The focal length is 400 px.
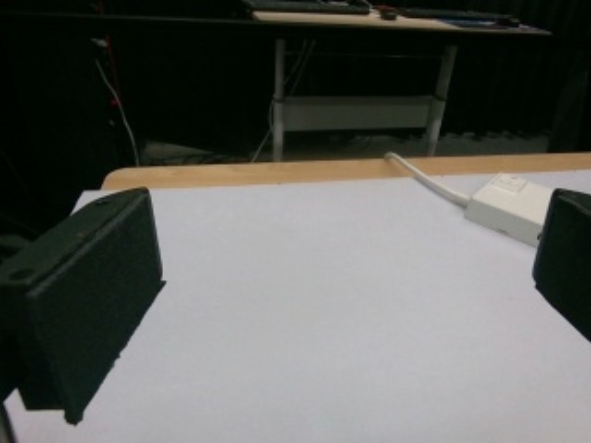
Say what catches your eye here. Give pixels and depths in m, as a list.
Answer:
- power strip [508,203]: 0.383 m

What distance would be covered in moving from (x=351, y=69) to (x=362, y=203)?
1.833m

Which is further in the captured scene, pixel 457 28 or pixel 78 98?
pixel 78 98

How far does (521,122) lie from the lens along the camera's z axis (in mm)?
2543

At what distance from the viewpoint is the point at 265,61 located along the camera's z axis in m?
2.003

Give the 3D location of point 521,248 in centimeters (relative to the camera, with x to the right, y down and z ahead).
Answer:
(21.3, 2.5, 36.4)

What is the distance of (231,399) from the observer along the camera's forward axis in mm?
226

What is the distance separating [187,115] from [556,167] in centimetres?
168.2

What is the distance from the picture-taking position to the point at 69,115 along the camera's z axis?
1317 mm

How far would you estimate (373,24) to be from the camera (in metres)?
1.119

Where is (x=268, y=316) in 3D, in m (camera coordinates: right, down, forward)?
(-0.018, 0.067, 0.283)

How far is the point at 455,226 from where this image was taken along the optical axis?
1.286 ft

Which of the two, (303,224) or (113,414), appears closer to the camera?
(113,414)

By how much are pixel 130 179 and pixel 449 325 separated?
39.9cm

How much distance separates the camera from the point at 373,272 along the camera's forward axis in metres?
0.329

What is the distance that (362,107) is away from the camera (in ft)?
5.759

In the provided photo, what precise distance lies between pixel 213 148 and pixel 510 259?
1.796 meters

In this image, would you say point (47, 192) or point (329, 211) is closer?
point (329, 211)
